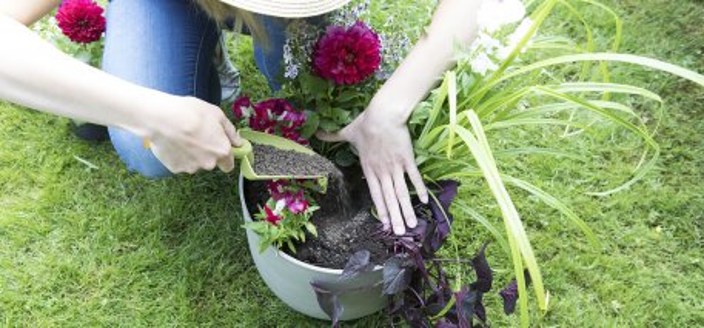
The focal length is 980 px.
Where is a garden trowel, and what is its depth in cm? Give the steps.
Position in the image: (270, 142)
Edges: (145, 139), (327, 177)
Size in pixels = √((327 - 145)² + (177 - 139)²) = 186 px
Physical size ≈ 25.3 cm
Depth = focal length × physical size / size in pixels = 980 × 25.3 / 186 = 133.3 cm
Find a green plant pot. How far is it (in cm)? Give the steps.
Position in the image: (304, 274)
Edges: (250, 248), (378, 310)
Size in pixels = √((378 - 250)² + (310 - 248)²) = 142 px
Physical size ≈ 21.0 cm
Depth = focal length × physical size / size in pixels = 980 × 21.0 / 142 = 144.9 cm
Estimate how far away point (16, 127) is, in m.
1.825
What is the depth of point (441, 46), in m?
1.352
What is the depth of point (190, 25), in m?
1.573
